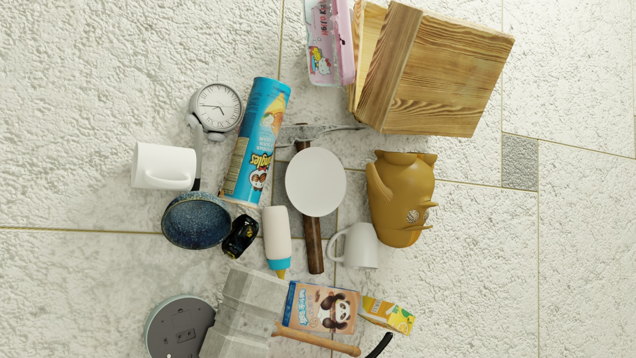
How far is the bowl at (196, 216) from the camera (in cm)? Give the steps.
Opposite edges: (160, 221), (231, 221)
Actual size across the line of sight ≈ 12.0 cm
Size in the image = 231 - 160 = 71 px
Focal length ≈ 460 px
Distance from the camera = focal length * actual size / size in the image = 460 * 12.0 / 71 = 77.7 cm
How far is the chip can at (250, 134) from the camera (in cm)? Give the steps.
Opposite edges: (276, 80), (237, 204)
Actual size across the line of sight ≈ 23.3 cm
Size in the image = sqrt((276 - 237)^2 + (204 - 80)^2) = 130 px
Distance from the camera = focal length * actual size / size in the image = 460 * 23.3 / 130 = 82.4 cm
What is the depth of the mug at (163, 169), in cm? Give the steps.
Opposite edges: (131, 166), (196, 166)
Actual size across the line of sight ≈ 10.4 cm
Size in the image = 196 - 131 = 65 px
Distance from the camera = focal length * actual size / size in the image = 460 * 10.4 / 65 = 73.6 cm
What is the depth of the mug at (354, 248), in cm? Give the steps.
Opposite edges: (326, 247), (378, 246)
Actual size across the line of sight ≈ 10.7 cm
Size in the image = sqrt((378 - 326)^2 + (247 - 246)^2) = 52 px
Distance from the camera = focal length * actual size / size in the image = 460 * 10.7 / 52 = 94.7 cm
